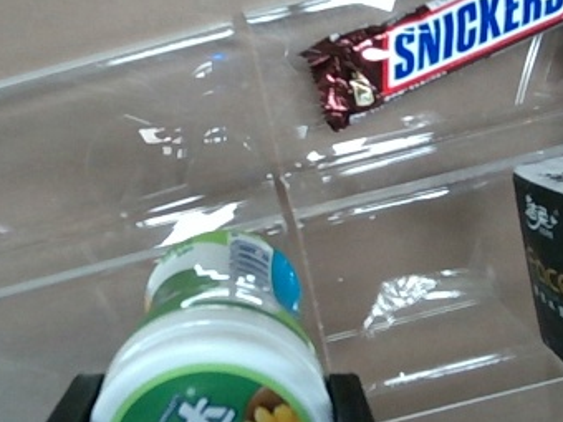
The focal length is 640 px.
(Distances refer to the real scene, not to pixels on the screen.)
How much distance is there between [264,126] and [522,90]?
0.13m

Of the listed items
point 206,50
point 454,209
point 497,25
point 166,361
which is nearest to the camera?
point 166,361

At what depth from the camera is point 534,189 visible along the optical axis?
225 mm

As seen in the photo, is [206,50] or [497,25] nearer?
[497,25]

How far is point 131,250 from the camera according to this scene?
32.9 cm

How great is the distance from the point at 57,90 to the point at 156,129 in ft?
0.17

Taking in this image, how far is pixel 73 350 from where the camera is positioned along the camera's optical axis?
0.34 metres

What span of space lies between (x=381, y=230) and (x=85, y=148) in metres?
0.16

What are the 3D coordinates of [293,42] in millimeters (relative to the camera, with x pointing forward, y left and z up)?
(313, -6, 84)

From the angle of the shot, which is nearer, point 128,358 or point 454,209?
point 128,358

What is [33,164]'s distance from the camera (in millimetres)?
317

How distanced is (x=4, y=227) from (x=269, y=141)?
142 millimetres

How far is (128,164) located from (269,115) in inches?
2.97

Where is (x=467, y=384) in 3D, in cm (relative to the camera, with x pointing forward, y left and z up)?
(35.2, -10.0, -9.4)

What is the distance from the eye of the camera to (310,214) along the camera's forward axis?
0.33 m

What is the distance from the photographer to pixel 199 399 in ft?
0.44

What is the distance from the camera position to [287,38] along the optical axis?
1.026ft

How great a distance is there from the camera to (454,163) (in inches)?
12.96

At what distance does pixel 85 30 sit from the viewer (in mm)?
306

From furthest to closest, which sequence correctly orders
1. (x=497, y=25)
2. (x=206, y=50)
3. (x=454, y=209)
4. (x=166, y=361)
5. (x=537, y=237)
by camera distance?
(x=454, y=209) → (x=206, y=50) → (x=497, y=25) → (x=537, y=237) → (x=166, y=361)

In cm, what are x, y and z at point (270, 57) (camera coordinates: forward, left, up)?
(31.4, 0.6, 7.7)

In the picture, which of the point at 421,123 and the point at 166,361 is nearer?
the point at 166,361

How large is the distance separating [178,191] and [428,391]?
173 millimetres
